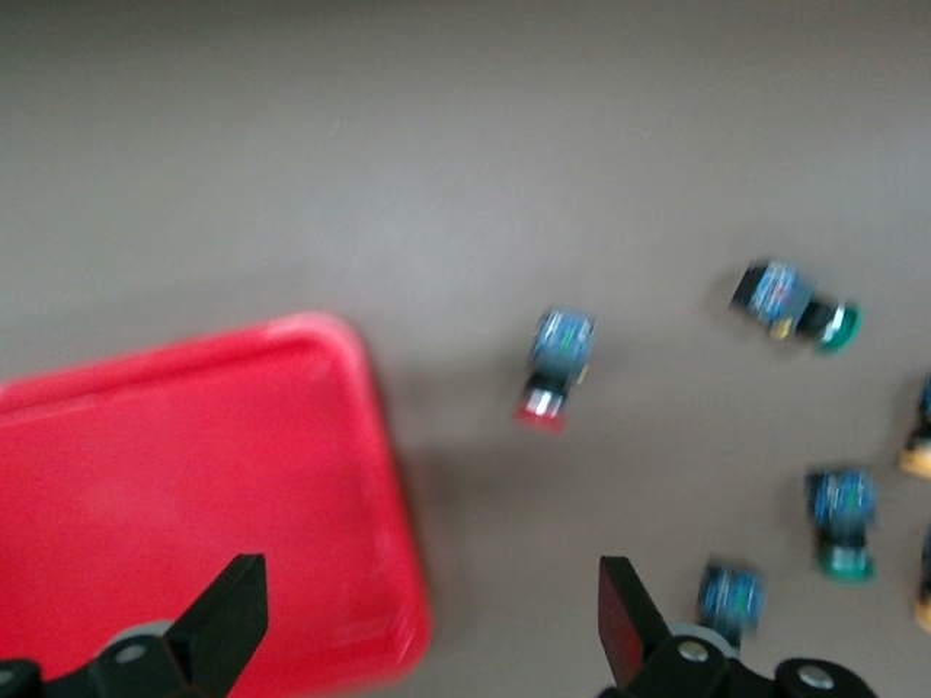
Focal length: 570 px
Input: need to line up on the red button at pixel <553, 371>, how much each way
Reply in plain English.
Output: Move 0.068 m right and 0.031 m up.
Input: Range to the red button at pixel <553, 371>? Reply in plain English.
Output: About 0.394 m from the camera.
